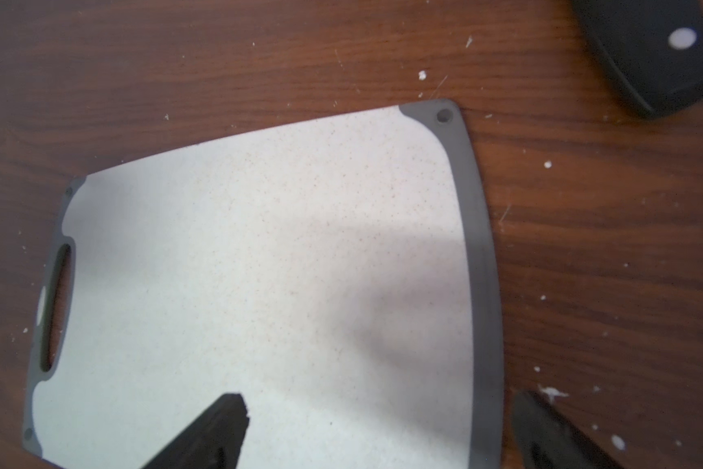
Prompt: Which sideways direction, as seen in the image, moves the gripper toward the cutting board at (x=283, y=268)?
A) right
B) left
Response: B) left

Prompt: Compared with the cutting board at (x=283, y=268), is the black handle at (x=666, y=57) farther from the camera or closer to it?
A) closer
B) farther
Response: A) closer

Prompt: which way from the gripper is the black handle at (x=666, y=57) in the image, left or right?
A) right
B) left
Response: A) right

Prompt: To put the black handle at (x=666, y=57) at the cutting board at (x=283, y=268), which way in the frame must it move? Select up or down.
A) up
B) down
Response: B) down

